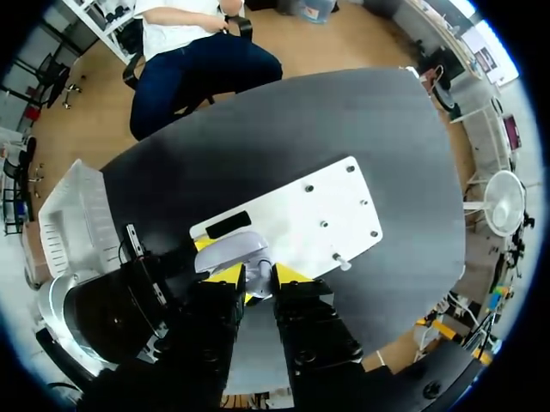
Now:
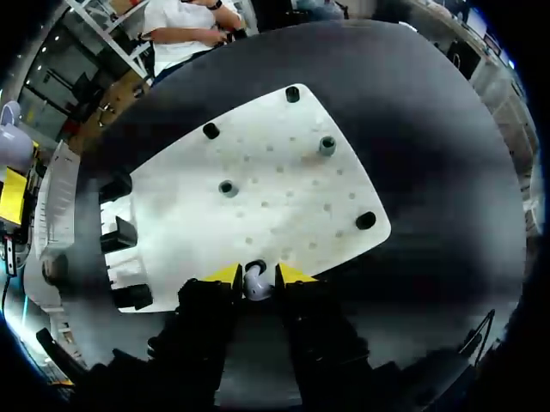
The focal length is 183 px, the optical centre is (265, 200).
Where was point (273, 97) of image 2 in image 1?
[339, 165]
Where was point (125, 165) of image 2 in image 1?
[212, 197]
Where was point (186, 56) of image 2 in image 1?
[186, 42]
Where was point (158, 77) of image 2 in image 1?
[150, 63]
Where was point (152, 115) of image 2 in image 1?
[230, 150]
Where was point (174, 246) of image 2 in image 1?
[291, 255]
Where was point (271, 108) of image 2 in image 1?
[338, 174]
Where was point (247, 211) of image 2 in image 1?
[331, 233]
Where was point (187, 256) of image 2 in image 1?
[300, 258]
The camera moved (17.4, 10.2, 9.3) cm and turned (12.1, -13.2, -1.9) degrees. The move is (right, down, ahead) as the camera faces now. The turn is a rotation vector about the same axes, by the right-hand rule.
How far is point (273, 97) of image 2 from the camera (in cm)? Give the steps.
In image 1: (339, 165)
Lens distortion: too large to triangulate
Depth ≈ 15.3 cm
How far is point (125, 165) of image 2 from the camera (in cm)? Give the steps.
In image 1: (212, 197)
Lens distortion: too large to triangulate
Depth ≈ 19.3 cm
